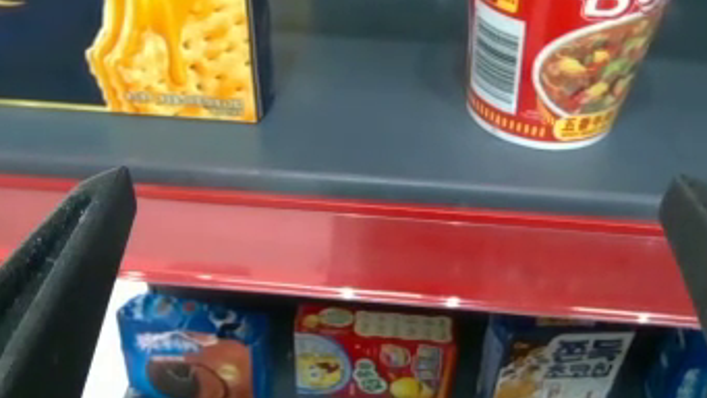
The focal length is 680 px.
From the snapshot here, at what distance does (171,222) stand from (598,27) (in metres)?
0.145

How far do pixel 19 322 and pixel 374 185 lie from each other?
0.139 meters

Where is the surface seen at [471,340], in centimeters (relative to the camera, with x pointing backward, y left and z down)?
(-58.8, -10.3, 12.4)

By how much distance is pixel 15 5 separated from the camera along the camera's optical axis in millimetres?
225

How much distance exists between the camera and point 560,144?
0.764 feet

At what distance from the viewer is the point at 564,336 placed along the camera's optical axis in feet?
1.547

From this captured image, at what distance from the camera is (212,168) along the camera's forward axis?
0.717ft

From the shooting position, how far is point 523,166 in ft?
0.733

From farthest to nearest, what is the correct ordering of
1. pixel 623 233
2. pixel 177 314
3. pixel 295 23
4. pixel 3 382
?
pixel 177 314
pixel 295 23
pixel 623 233
pixel 3 382

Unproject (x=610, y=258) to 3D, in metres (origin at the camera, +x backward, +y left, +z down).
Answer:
(-0.215, -0.081, 0.019)

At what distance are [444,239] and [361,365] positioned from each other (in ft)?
1.169

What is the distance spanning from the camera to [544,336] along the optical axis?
1.550 feet

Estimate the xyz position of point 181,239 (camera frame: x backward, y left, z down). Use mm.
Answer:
(-225, 57, 14)

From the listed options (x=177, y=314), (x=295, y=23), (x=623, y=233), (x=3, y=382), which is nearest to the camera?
(x=3, y=382)

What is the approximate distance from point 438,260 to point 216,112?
92 mm

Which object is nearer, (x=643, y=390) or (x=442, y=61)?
(x=442, y=61)

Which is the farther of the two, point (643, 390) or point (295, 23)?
point (643, 390)

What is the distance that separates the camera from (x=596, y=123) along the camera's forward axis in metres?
0.232

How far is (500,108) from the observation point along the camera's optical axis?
230 millimetres

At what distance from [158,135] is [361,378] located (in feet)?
1.223

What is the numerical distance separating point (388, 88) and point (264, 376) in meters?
0.350

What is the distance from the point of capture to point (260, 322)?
53.4 centimetres

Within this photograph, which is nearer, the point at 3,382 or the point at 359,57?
the point at 3,382
